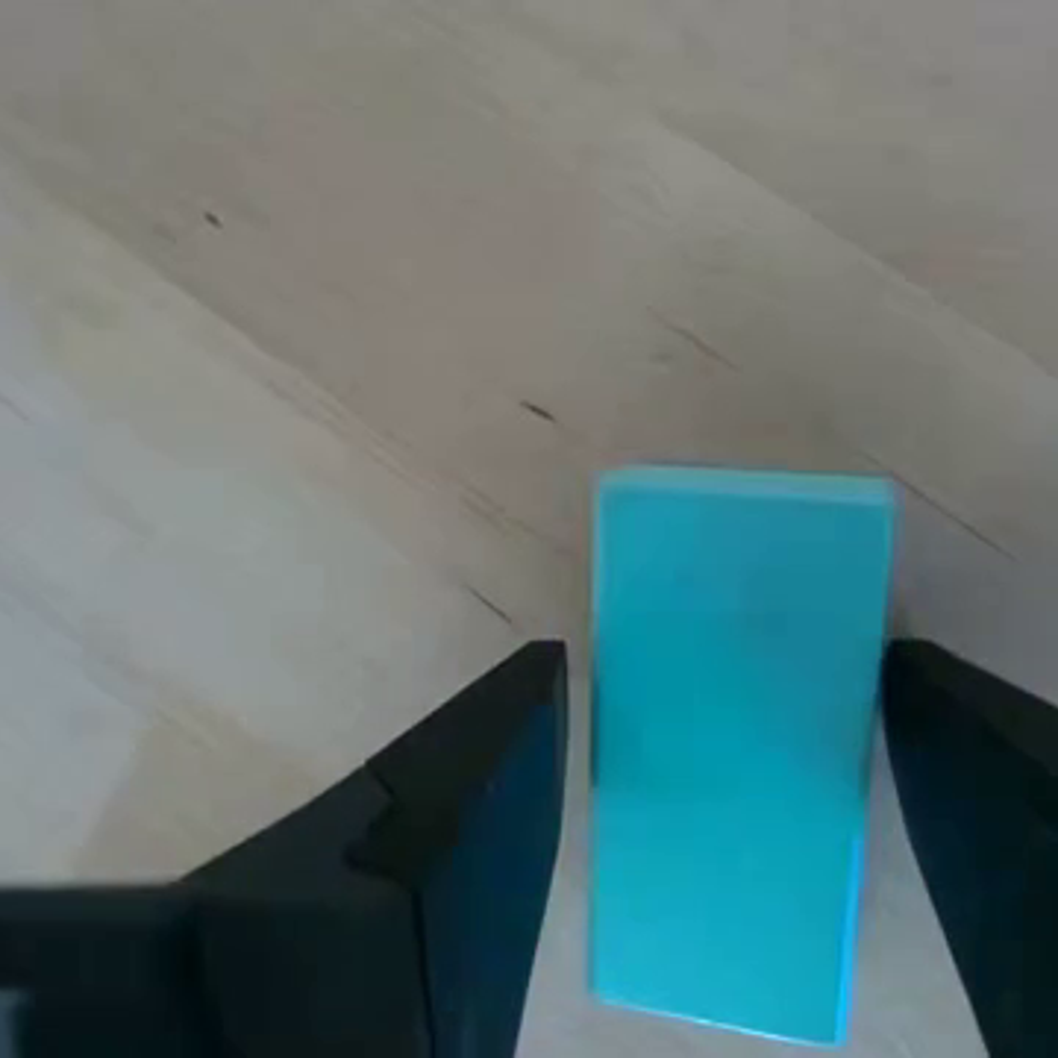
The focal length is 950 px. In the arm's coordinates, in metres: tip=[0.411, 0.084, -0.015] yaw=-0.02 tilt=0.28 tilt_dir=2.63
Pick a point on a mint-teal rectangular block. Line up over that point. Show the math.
Mint-teal rectangular block: at (730, 721)
Going straight down, the gripper lands at: (730, 684)
Gap right in the image: about 0.002 m
Gap up in the image: about 0.002 m
Image right, in the arm's axes = (cos(yaw), sin(yaw)) = (cos(-0.02), sin(-0.02)) = (1.000, -0.020)
Image up, in the arm's axes = (-sin(yaw), cos(yaw)) = (0.020, 1.000)
Move = gap right * image right + gap up * image up = 0.002 * (1.000, -0.020) + 0.002 * (0.020, 1.000) = (0.002, 0.002) m
New position = tip + move = (0.411, 0.084) + (0.002, 0.002) = (0.413, 0.086) m
Distance to move = sqrt(0.002^2 + 0.002^2) = 0.003 m
Lined up before the move (within 0.02 m)? 0.003 < 0.02, so yes
